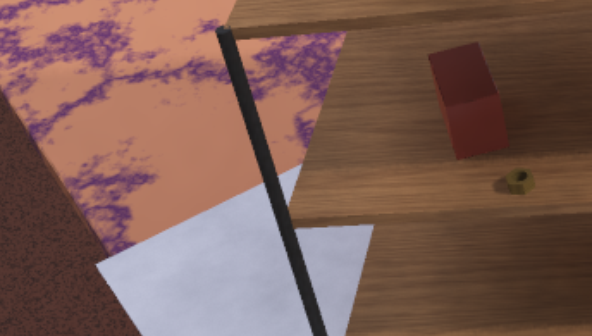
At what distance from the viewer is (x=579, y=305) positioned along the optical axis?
102.5 cm

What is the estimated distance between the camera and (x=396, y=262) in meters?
1.112

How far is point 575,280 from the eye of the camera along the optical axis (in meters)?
1.048

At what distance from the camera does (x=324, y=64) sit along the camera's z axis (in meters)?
1.379

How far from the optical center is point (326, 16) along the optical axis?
85.1cm

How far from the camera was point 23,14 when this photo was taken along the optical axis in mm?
1601

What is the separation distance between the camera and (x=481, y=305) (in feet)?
3.447
